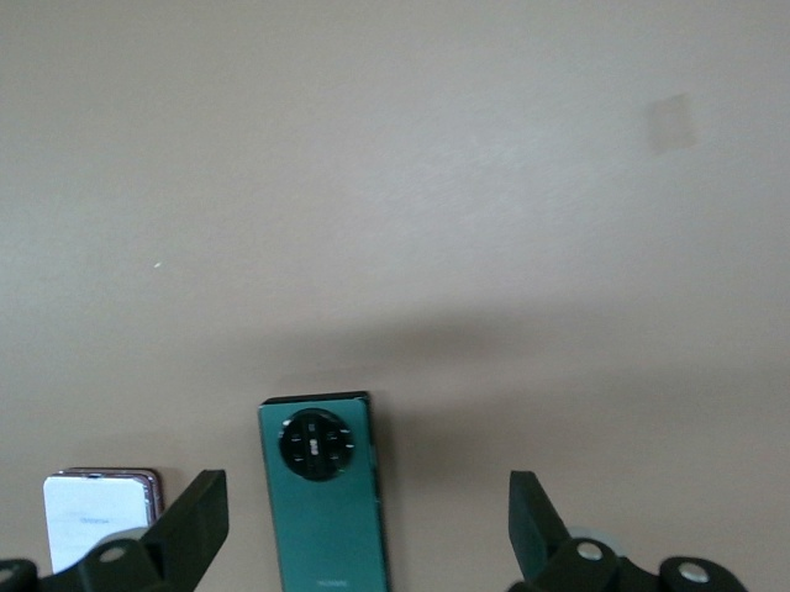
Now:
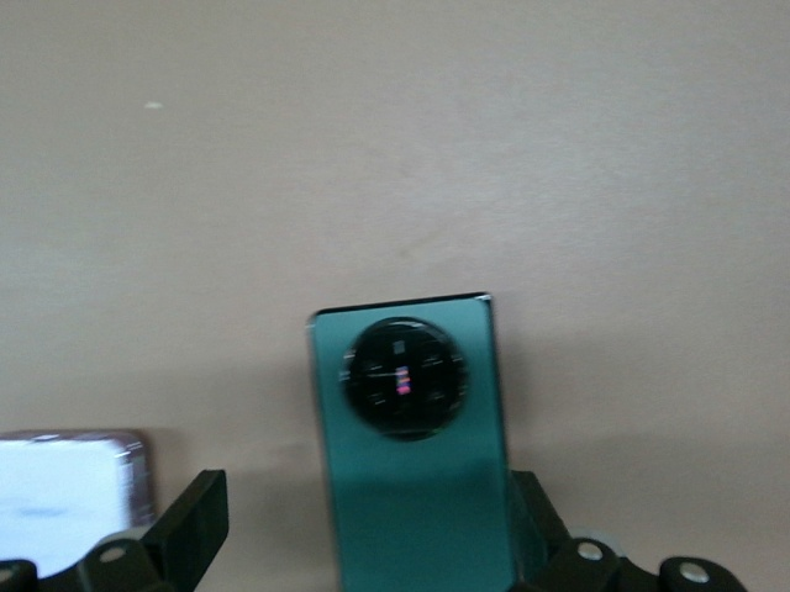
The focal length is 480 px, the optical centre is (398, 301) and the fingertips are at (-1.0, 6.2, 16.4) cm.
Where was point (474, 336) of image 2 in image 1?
[357, 421]
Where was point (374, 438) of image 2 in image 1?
[298, 479]
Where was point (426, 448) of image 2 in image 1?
[329, 488]
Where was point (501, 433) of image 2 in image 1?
[374, 478]
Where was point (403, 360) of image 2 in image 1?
[314, 435]
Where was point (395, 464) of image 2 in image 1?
[310, 497]
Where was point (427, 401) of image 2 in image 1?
[328, 459]
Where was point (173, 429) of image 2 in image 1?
[176, 469]
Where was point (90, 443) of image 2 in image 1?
[125, 478]
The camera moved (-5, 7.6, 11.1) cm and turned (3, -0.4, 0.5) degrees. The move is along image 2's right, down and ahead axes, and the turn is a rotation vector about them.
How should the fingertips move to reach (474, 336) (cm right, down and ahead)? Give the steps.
Same point in image 1: (357, 421)
Lens distortion: small
Without the rotation = (357, 421) rotated by (-3, 0.4, -0.5) degrees = (361, 448)
Shift in x = 361 - 474 = -113 px
Pixels from centre = 361 - 398 = -37 px
Depth = (focal length * move right - pixels from centre * move ahead) / shift = (480 * (-5) - (-37) * 11.1) / (-113) = (-2400 - (-410.7)) / (-113) = -1989.3 / (-113) = 17.6 cm
Right of the camera = (x - centre x) * depth / focal length = (474 - 398) * 17.6 / 480 = 2.8 cm
Down from the camera = (y - centre y) * depth / focal length = (336 - 301) * 17.6 / 480 = 1.3 cm
From the fingertips = (right, down, depth) - fingertips = (2.8, 1.3, 17.6) - (-1.0, 6.2, 16.4) = (3.8, -4.9, 1.2) cm
Would the fingertips close on that exact spot? no
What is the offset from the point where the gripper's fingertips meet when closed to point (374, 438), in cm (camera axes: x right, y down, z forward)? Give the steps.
Same point in image 1: (298, 479)
Lens distortion: small
Without the rotation = (298, 479) rotated by (-3, 0.4, -0.5) degrees = (301, 509)
Shift in x = 301 - 374 = -73 px
Pixels from centre = 301 - 398 = -97 px
Depth = (focal length * move right - pixels from centre * move ahead) / shift = (480 * (-5) - (-97) * 11.1) / (-73) = (-2400 - (-1076.7)) / (-73) = -1323.3 / (-73) = 18.1 cm
Right of the camera = (x - centre x) * depth / focal length = (374 - 398) * 18.1 / 480 = -0.9 cm
Down from the camera = (y - centre y) * depth / focal length = (438 - 301) * 18.1 / 480 = 5.2 cm
From the fingertips = (right, down, depth) - fingertips = (-0.9, 5.2, 18.1) - (-1.0, 6.2, 16.4) = (0.1, -1.0, 1.7) cm
Would the fingertips close on that exact spot? no
